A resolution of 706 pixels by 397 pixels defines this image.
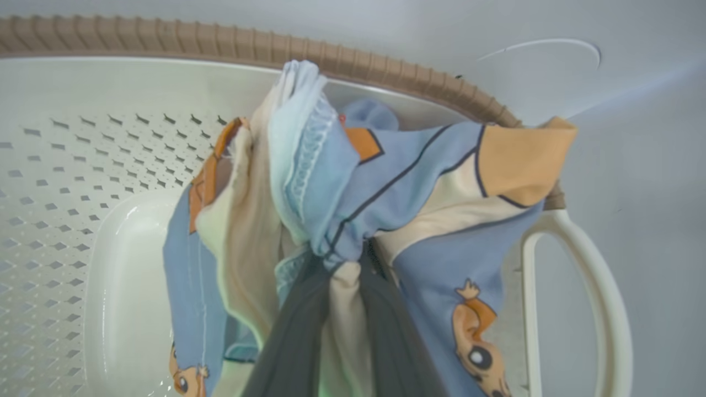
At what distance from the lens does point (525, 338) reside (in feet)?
0.409

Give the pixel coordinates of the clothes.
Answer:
(419, 182)

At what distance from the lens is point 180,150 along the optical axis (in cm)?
15.0

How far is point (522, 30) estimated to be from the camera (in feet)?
0.436

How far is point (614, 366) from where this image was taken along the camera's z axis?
9.4 cm

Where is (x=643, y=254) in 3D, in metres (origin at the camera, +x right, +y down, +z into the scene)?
(0.349, 0.073, 0.308)

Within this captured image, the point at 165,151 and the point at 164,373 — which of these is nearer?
the point at 165,151

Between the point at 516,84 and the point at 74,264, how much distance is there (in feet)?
1.080

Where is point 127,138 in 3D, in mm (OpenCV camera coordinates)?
(-111, -27, 130)

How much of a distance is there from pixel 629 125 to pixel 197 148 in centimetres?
49.4

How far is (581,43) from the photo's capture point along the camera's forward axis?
5.78 inches

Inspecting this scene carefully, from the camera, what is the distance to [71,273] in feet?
0.560

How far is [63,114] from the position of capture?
105 mm

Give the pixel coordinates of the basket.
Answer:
(165, 41)

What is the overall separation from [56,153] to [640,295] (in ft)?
1.720

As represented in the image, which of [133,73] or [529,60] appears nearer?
[133,73]

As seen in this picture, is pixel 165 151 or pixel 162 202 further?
pixel 162 202

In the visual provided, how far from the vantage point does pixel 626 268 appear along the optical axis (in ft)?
0.974

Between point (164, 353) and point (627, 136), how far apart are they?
1.786 ft
